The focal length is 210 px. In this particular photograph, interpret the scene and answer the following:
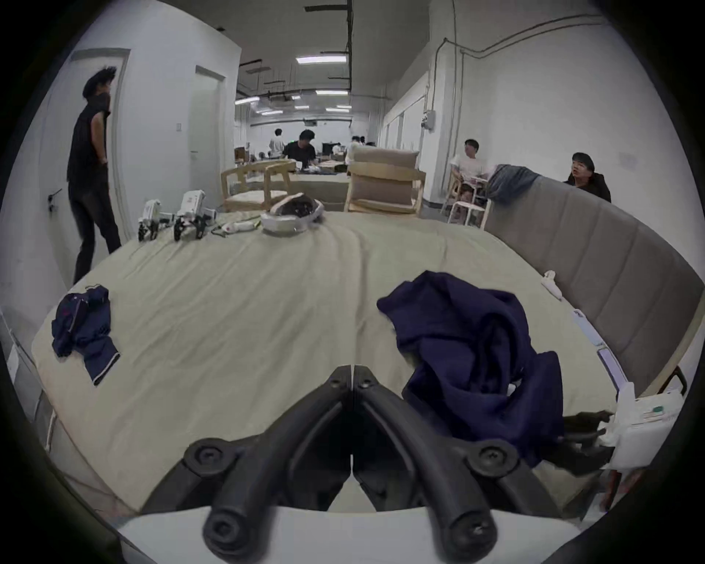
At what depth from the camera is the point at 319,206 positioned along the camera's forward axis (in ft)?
2.66

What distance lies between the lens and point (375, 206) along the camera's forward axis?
4.492 feet

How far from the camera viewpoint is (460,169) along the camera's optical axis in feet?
8.07

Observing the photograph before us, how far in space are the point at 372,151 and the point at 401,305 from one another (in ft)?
3.66

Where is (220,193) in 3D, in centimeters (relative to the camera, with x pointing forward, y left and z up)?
(280.2, 219.0, 148.0)

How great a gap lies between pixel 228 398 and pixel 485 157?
150.62 inches

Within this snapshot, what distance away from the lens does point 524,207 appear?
675mm

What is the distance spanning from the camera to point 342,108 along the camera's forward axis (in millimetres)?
5642

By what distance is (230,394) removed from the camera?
0.23 metres

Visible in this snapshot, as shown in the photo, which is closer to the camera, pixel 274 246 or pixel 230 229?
pixel 274 246

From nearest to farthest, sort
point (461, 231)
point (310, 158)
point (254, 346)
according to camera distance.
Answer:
1. point (254, 346)
2. point (461, 231)
3. point (310, 158)

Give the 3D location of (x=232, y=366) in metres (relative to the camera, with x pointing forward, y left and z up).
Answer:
(0.262, 0.178, -0.125)

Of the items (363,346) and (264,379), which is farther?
(363,346)

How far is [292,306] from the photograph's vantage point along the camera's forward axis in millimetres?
386

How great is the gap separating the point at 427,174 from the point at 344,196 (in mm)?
2431

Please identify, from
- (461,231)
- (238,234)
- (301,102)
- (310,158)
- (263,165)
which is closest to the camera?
(238,234)

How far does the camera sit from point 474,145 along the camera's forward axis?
2.27 metres

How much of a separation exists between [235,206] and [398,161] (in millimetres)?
1231

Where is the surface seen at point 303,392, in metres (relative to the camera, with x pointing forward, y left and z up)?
(0.247, 0.065, -0.145)

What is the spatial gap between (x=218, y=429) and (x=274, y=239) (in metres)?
0.58

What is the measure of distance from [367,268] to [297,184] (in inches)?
66.55

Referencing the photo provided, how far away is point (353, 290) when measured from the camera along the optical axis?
44.0 cm

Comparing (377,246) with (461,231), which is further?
(461,231)
